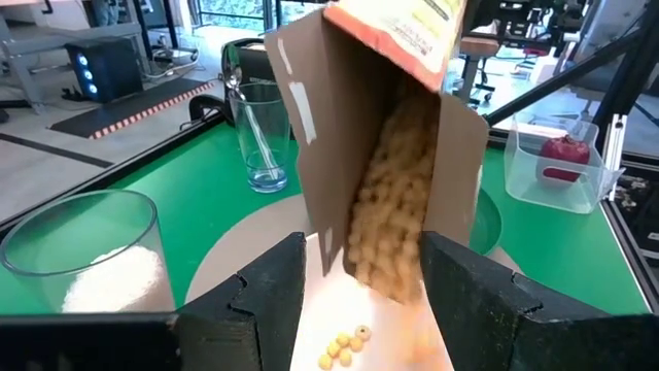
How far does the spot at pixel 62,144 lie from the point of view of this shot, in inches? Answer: 93.6 in
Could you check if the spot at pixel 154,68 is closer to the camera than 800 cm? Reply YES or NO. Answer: YES
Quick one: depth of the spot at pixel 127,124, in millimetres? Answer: 2700 mm
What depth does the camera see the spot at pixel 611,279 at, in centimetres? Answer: 39.9 cm
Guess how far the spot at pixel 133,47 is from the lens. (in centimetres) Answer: 313.3 cm
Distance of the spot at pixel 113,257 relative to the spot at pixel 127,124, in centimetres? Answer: 299.1 cm
